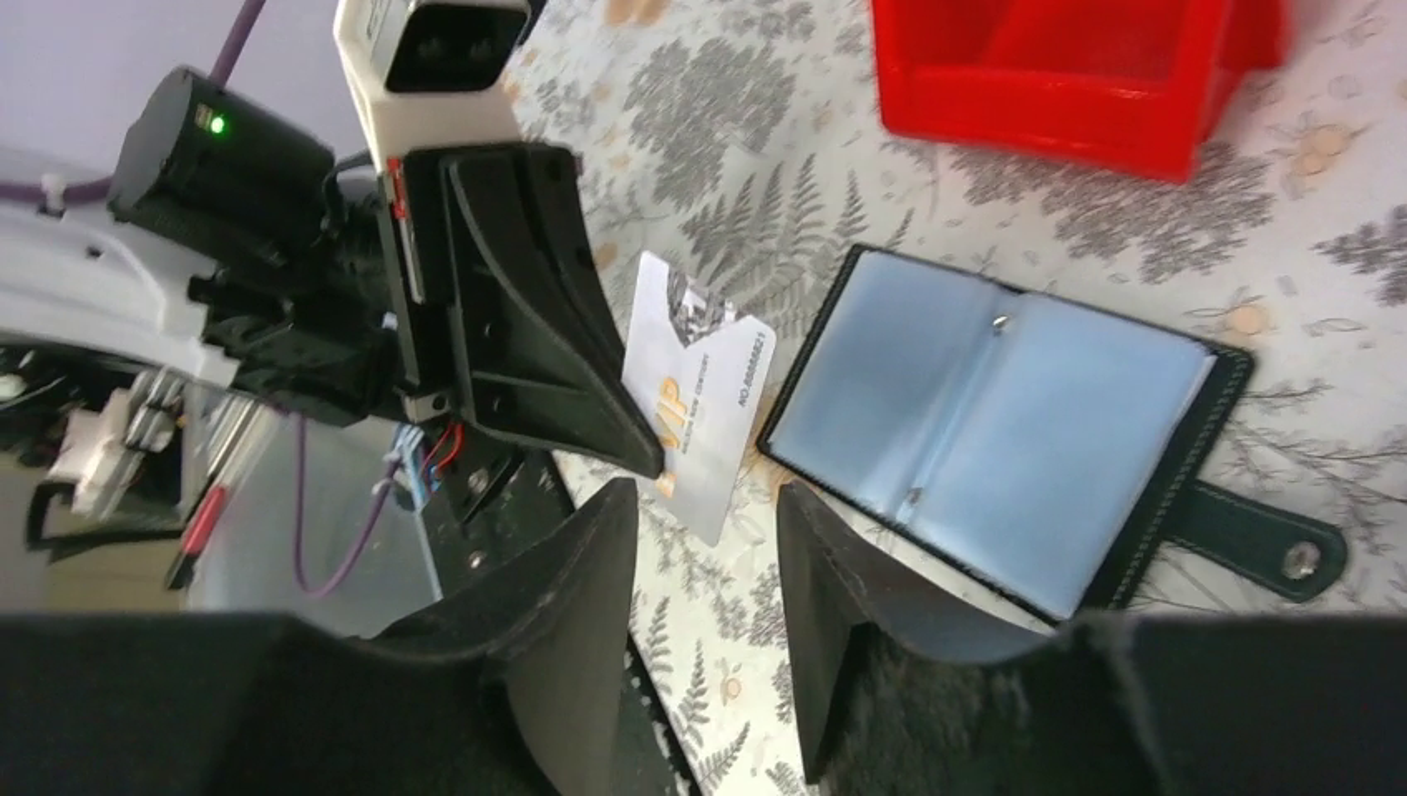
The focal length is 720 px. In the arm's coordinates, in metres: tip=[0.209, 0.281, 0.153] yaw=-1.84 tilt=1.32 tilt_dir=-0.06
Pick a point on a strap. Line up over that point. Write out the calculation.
Strap: at (1281, 548)
Going straight down, the gripper lands at: (969, 568)
Gap right in the image ≈ 0.087 m
Gap up in the image ≈ -0.002 m
Image right, in the arm's axes = (cos(yaw), sin(yaw)) = (cos(-1.84), sin(-1.84)) = (-0.266, -0.964)
Image up, in the arm's axes = (-sin(yaw), cos(yaw)) = (0.964, -0.266)
Move = gap right · image right + gap up · image up = 0.087 · (-0.266, -0.964) + (-0.002) · (0.964, -0.266) = (-0.025, -0.083) m
Goal = tip + move = (0.209, 0.281) + (-0.025, -0.083) = (0.184, 0.198) m
Distance to move = √((-0.025)² + (-0.083)²) = 0.087 m
Lined up before moving (within 0.02 m)? 0.087 ≥ 0.02, so no
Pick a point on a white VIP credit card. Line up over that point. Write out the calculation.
White VIP credit card: at (701, 347)
Going straight down, the gripper lands at: (969, 568)
Gap right in the image ≈ -0.031 m
Gap up in the image ≈ 0.055 m
Image right, in the arm's axes = (cos(yaw), sin(yaw)) = (cos(-1.84), sin(-1.84)) = (-0.266, -0.964)
Image up, in the arm's axes = (-sin(yaw), cos(yaw)) = (0.964, -0.266)
Move = gap right · image right + gap up · image up = -0.031 · (-0.266, -0.964) + 0.055 · (0.964, -0.266) = (0.061, 0.015) m
Goal = tip + move = (0.209, 0.281) + (0.061, 0.015) = (0.270, 0.296) m
Distance to move = √(0.061² + 0.015²) = 0.063 m
Lined up before moving (within 0.02 m)? 0.063 ≥ 0.02, so no
